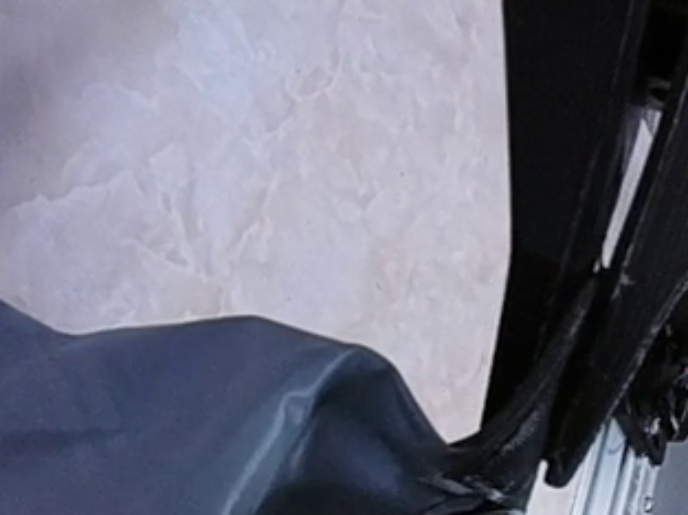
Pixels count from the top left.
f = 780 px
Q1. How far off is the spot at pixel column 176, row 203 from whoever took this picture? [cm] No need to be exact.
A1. 21 cm

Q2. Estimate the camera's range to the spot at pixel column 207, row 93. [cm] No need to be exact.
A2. 22 cm

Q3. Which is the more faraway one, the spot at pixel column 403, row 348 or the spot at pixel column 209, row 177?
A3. the spot at pixel column 403, row 348

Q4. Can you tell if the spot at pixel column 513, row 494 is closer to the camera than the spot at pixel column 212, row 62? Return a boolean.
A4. true

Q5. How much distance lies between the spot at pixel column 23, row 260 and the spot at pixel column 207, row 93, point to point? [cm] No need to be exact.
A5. 8 cm

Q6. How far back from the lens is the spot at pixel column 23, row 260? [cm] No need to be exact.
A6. 17 cm

